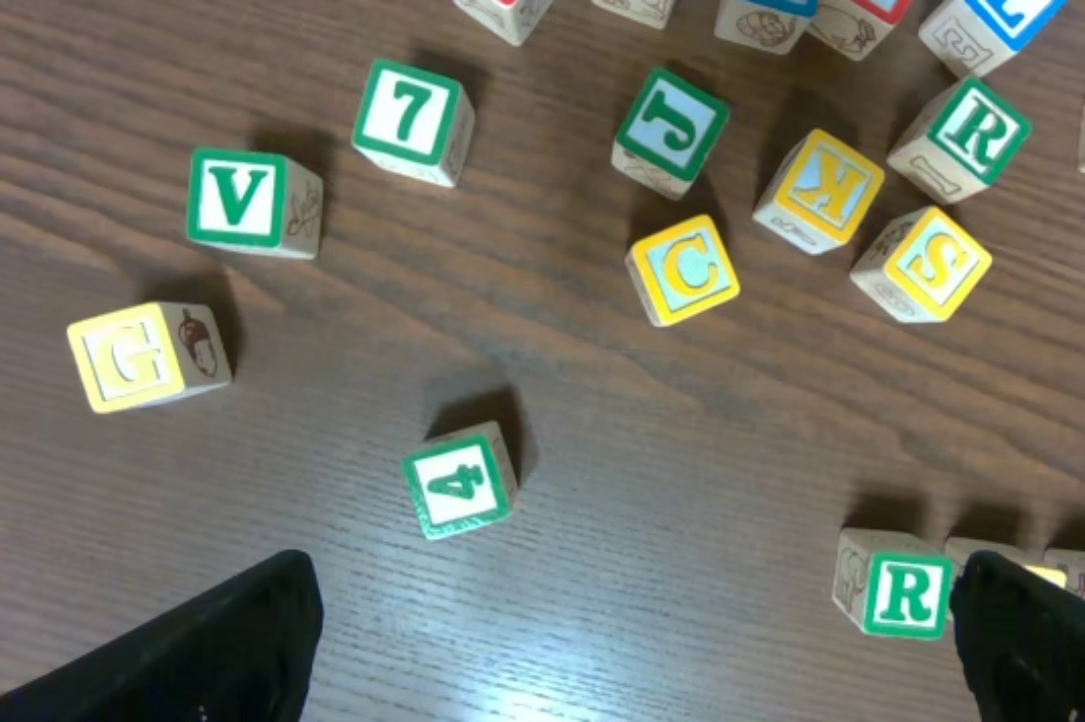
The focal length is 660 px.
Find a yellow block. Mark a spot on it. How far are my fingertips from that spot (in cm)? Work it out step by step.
Where the fingertips would meet: at (624, 591), depth: about 9.5 cm
Yellow block: at (124, 349), depth: about 20.9 cm
Forward = object depth - fingertip depth = 20.9 - 9.5 = 11.4 cm
Right of the fingertips: about -16.2 cm
Down from the fingertips: about -3.6 cm
Distance = sqrt(forward^2 + right^2 + down^2) = sqrt(11.4^2 + (-16.2)^2 + (-3.6)^2) = 20.1 cm
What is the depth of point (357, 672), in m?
0.249
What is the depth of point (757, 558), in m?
0.258
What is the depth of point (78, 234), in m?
0.236
